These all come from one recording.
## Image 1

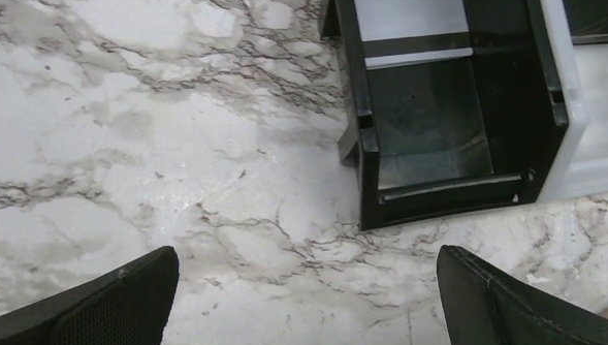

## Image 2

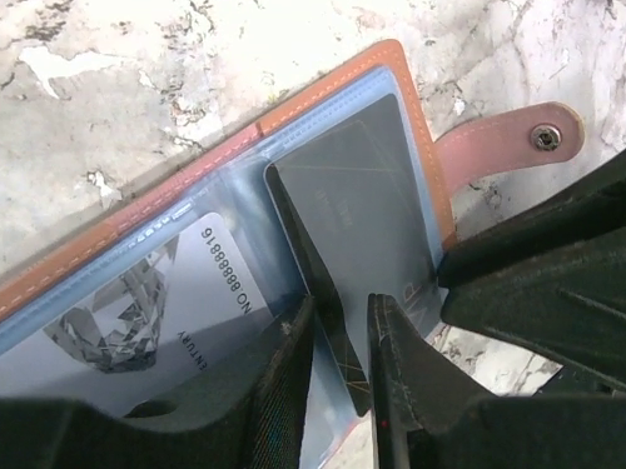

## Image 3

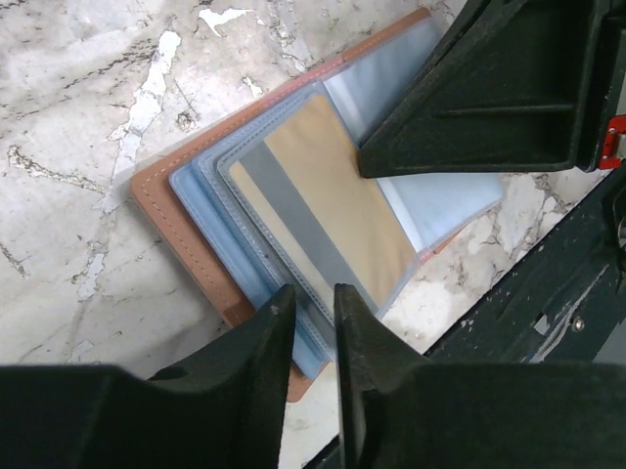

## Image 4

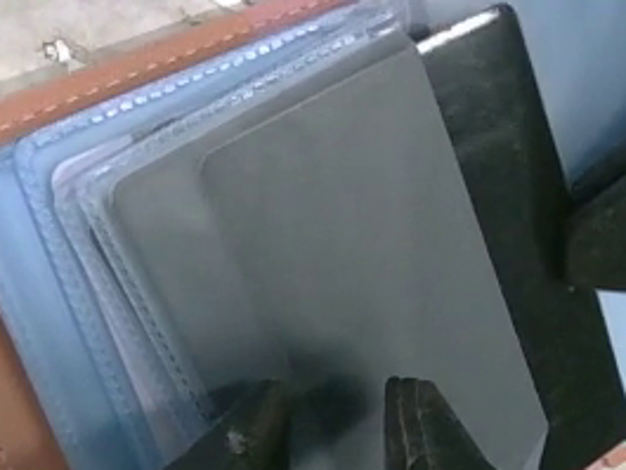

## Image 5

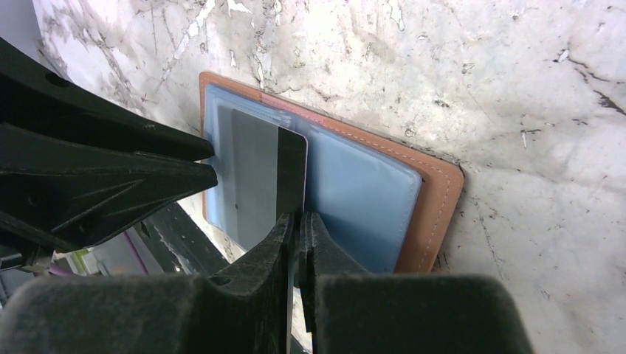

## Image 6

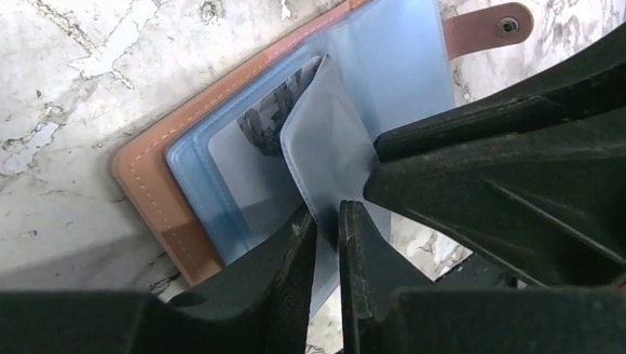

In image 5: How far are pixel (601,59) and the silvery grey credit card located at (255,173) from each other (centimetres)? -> Around 13.7 centimeters.
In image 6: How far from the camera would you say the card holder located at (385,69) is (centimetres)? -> Around 18.7 centimeters.
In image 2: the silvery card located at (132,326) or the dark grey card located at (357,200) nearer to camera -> The silvery card.
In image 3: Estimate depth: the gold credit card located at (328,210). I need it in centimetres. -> Around 16.8 centimeters.
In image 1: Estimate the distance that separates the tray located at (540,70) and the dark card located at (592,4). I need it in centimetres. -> Around 12.5 centimeters.
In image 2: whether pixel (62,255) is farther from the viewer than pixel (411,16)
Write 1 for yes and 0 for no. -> 0
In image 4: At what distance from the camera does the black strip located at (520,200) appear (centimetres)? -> Around 16.4 centimeters.
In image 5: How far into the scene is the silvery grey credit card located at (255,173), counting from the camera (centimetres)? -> Around 16.6 centimeters.
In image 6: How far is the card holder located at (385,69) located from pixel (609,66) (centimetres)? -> Around 8.2 centimeters.
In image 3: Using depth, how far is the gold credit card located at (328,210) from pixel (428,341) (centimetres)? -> Around 10.0 centimeters.
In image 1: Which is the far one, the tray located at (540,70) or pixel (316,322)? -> Pixel (316,322).
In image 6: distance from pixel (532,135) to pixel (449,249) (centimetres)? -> Around 17.8 centimeters.
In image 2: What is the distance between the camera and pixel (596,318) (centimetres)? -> Around 16.0 centimeters.
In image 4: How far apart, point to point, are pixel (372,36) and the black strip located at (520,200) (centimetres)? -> Around 3.6 centimeters.
